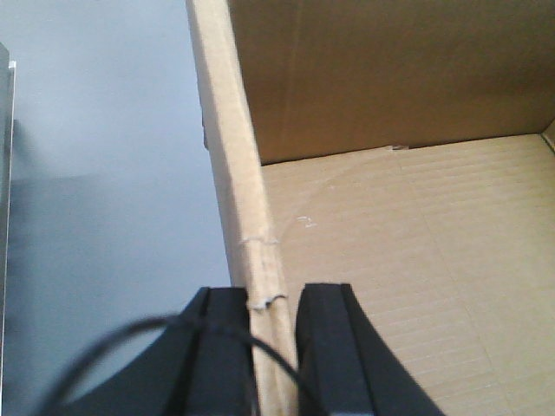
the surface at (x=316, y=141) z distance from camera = 0.34 meters
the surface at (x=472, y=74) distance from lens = 0.31 meters
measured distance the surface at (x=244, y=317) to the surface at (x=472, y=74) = 0.28 meters
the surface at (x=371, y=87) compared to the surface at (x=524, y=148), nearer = The surface at (x=371, y=87)
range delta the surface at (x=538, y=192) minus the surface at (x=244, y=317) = 0.26 meters
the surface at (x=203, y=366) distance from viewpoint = 0.08 meters
